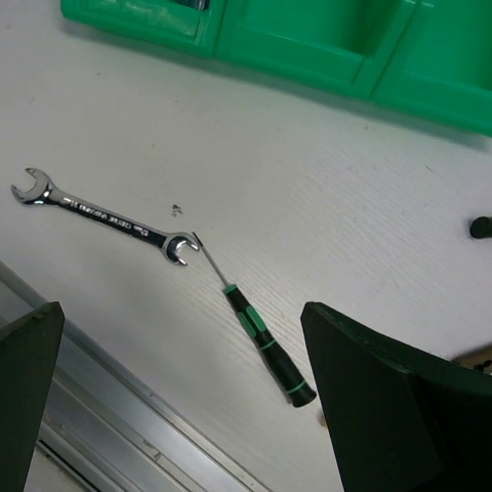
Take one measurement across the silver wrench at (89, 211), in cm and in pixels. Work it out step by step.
Real span: about 12.2 cm
Edge pixels: (33, 187), (180, 250)
Span in pixels = sqrt((180 - 33)^2 + (250 - 187)^2) = 160 px
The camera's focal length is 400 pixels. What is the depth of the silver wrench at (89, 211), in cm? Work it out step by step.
Depth = focal length * real span / span in pixels = 400 * 12.2 / 160 = 30.5 cm
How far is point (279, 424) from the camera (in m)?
0.290
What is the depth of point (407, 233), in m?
0.314
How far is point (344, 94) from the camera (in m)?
0.304
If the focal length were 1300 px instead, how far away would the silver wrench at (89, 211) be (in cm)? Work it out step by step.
Depth = focal length * real span / span in pixels = 1300 * 12.2 / 160 = 99.1 cm
